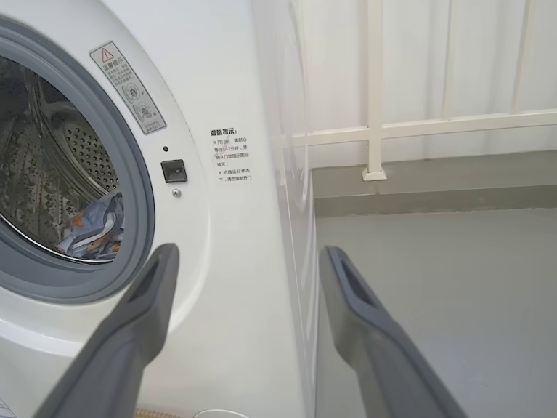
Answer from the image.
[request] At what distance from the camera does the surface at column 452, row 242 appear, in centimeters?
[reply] 97.2 cm
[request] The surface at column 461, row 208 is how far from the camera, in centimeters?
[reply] 110.5 cm
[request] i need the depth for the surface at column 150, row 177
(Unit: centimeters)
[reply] 33.0 cm
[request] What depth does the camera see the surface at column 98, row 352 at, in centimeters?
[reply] 6.3 cm
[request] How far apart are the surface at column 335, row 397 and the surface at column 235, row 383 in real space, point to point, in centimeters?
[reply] 23.6 cm
